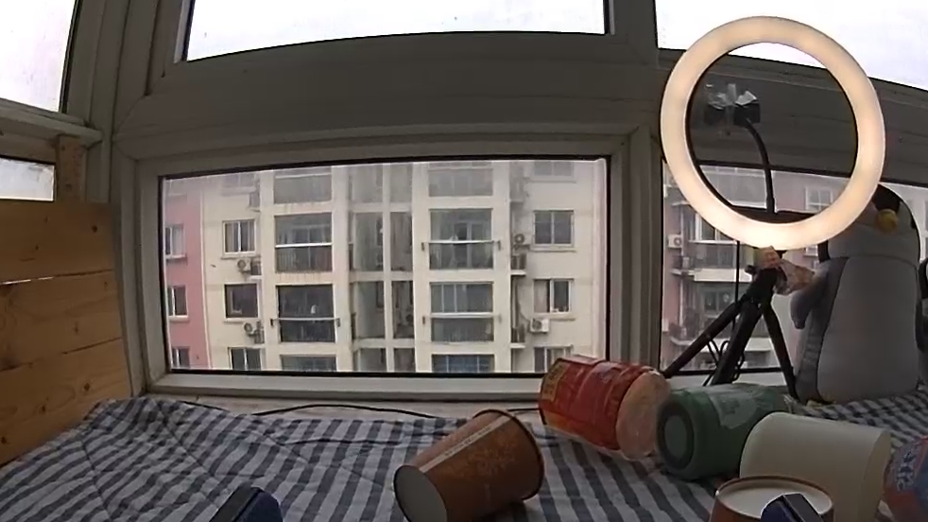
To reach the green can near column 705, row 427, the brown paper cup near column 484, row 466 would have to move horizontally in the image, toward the right.
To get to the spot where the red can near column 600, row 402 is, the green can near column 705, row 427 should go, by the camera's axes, 7.7 cm left, 1.5 cm up and 5.0 cm forward.
